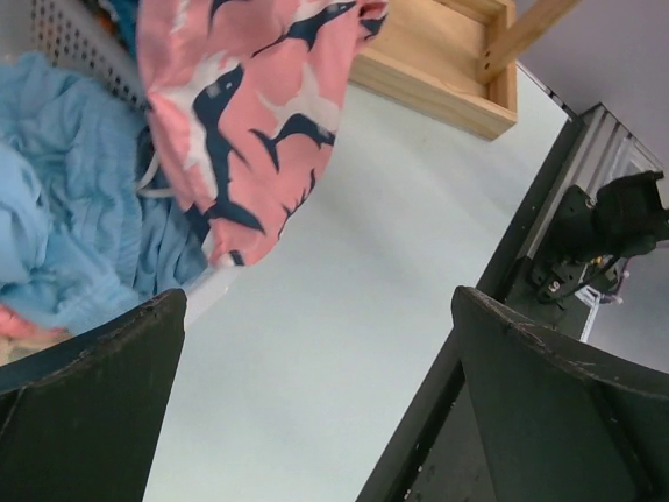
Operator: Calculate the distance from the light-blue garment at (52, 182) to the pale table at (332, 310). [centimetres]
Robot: 28 cm
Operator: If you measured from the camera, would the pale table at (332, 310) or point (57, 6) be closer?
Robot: point (57, 6)
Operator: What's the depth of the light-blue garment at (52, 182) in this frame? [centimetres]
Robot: 36 cm
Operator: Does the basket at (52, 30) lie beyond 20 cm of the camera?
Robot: yes
